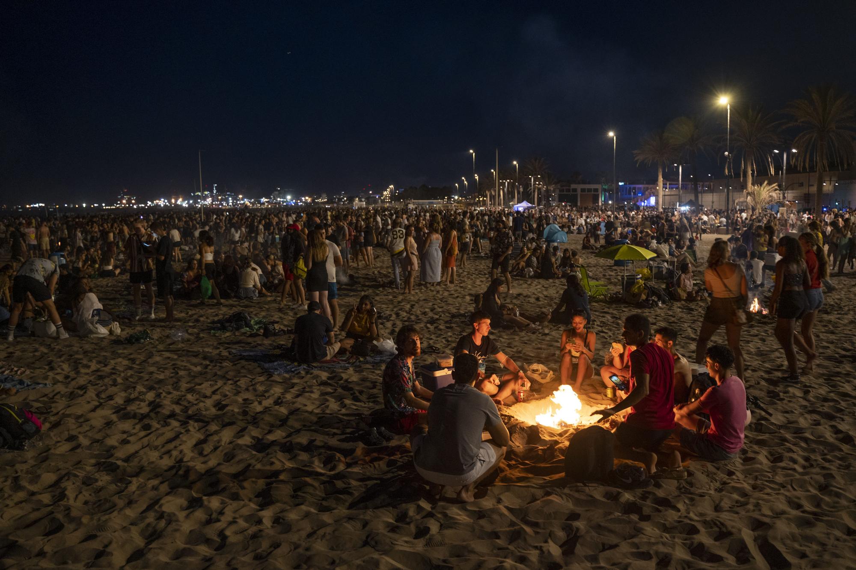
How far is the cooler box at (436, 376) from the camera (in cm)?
583.2
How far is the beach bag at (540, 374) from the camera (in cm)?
650.0
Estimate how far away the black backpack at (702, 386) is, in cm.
513.3
